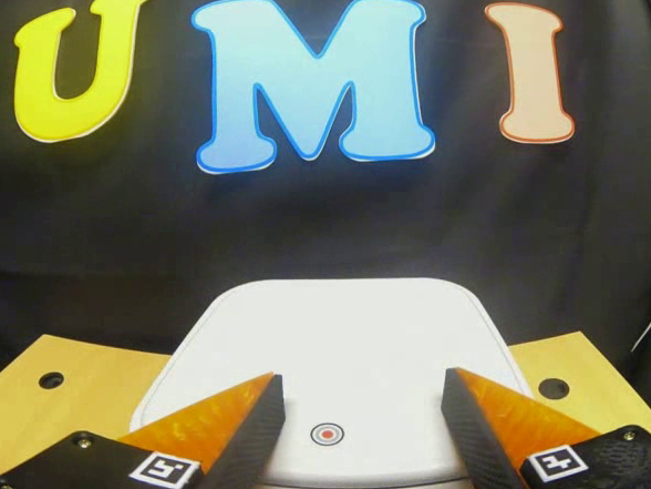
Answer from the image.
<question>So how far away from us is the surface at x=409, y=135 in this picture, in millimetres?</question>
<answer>469 mm, roughly.</answer>
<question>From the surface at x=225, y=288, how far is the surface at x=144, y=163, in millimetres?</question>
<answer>About 248 mm, straight-line.</answer>
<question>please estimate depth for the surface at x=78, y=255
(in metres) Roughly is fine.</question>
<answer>0.50 m, roughly.</answer>
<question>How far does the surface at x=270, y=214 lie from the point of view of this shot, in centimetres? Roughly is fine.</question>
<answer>I'd estimate 50 cm.</answer>
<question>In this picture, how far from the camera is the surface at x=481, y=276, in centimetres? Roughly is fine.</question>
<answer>56 cm or so.</answer>
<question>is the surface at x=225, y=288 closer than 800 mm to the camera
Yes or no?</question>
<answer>yes</answer>
